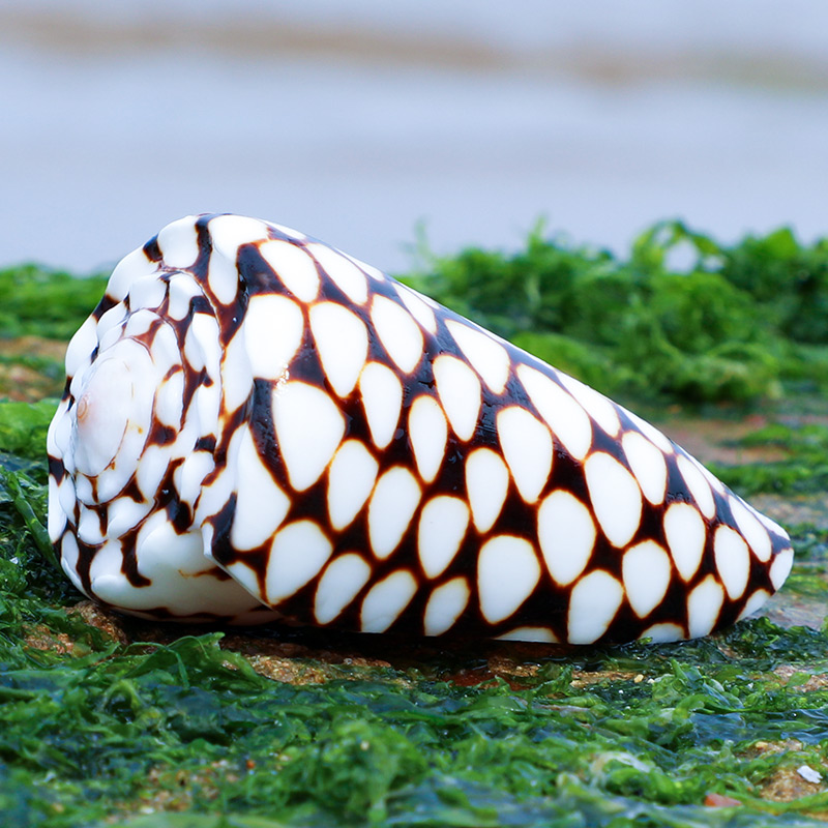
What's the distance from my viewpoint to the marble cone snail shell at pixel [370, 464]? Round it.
5 in
